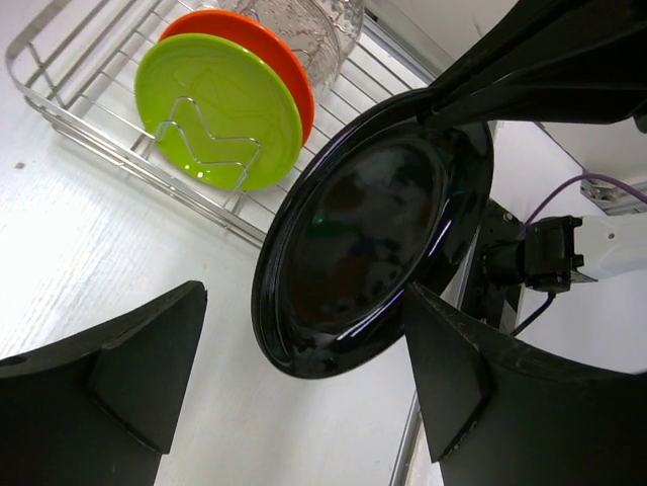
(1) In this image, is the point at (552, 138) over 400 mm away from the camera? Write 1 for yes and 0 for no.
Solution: 1
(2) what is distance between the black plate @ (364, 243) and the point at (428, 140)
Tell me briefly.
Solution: roughly 58 mm
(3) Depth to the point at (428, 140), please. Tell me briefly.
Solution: 185 mm from the camera.
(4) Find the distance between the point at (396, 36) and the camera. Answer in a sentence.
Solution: The depth is 578 mm.
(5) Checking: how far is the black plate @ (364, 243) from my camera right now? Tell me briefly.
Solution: About 199 mm.
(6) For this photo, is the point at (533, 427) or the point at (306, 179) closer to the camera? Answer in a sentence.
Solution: The closer one is the point at (533, 427).
